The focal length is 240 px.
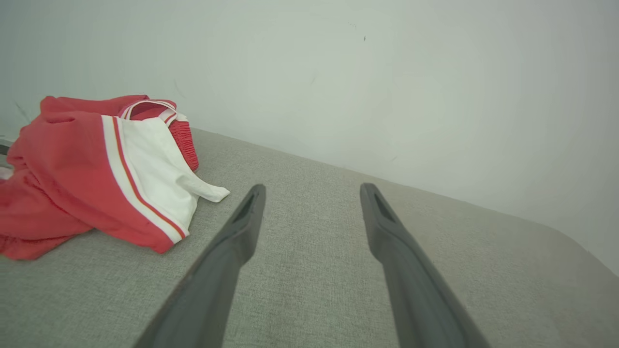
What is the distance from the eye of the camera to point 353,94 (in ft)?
1.89

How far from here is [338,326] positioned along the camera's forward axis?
211 mm

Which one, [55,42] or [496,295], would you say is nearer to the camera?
[496,295]

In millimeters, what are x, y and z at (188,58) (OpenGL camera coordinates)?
(-289, 303, -554)

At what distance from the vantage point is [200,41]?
535mm

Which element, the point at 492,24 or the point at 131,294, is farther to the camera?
the point at 492,24

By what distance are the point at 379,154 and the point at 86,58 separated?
795 mm

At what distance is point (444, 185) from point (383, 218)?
70.4 cm

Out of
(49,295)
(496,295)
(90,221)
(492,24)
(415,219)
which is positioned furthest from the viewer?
(492,24)

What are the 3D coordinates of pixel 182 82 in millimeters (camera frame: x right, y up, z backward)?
(-317, 256, -581)

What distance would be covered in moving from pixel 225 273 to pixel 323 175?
0.36 m

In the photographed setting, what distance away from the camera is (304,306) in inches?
8.55

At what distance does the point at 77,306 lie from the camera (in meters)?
0.17

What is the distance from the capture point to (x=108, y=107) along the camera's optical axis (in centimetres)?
29.6

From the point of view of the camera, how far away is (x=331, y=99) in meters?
0.58

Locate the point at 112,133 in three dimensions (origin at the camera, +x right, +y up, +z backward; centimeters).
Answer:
(-21.2, 5.6, -24.8)

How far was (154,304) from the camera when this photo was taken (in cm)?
18.8

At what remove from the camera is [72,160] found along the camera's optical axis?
7.97 inches

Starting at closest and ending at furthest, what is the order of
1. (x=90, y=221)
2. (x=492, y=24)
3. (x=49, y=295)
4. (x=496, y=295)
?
(x=49, y=295) → (x=90, y=221) → (x=496, y=295) → (x=492, y=24)

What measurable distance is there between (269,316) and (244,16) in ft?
1.92

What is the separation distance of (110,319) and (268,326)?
0.12 metres

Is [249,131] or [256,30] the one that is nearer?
[256,30]

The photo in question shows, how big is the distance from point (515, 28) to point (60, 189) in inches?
32.37
